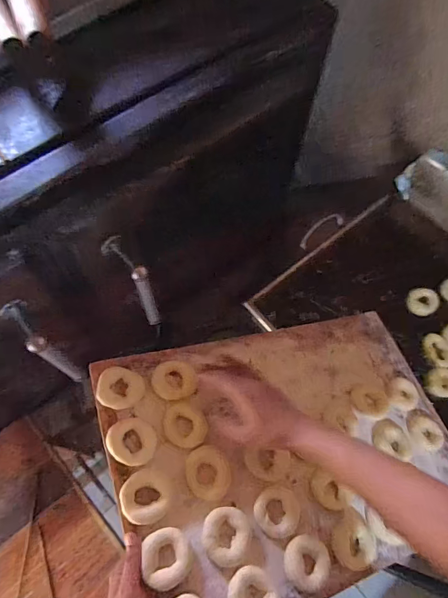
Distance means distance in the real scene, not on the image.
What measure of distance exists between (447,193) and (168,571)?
95.3 centimetres

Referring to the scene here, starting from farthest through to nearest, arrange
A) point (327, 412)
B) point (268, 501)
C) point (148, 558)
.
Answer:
point (327, 412)
point (268, 501)
point (148, 558)

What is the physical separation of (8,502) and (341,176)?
1.169m

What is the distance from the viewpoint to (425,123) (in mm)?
883

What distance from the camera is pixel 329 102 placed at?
102.4 centimetres

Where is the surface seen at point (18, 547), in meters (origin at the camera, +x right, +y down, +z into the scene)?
(-0.431, 0.523, 0.763)

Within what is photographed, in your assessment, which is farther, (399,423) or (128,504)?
(399,423)

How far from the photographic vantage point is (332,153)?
1092mm

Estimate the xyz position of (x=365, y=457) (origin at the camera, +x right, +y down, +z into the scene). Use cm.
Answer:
(17.5, 19.7, 45.2)

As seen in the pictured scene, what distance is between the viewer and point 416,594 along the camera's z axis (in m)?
1.231

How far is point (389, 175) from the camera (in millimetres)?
996

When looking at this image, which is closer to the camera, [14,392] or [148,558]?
[148,558]

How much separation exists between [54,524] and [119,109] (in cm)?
80.8

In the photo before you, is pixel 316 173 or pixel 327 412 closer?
pixel 327 412

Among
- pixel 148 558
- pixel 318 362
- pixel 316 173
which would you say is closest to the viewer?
pixel 148 558

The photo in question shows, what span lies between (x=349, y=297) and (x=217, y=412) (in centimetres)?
69.0

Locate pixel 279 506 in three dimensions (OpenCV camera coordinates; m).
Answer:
(0.084, 0.311, 0.542)

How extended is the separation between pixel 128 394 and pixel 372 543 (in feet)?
1.445

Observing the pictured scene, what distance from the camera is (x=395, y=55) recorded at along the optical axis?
0.865 m

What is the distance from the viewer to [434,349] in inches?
32.89

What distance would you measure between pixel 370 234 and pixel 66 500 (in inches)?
39.31

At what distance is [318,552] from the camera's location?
510 millimetres

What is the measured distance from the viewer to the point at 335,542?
53.1 centimetres
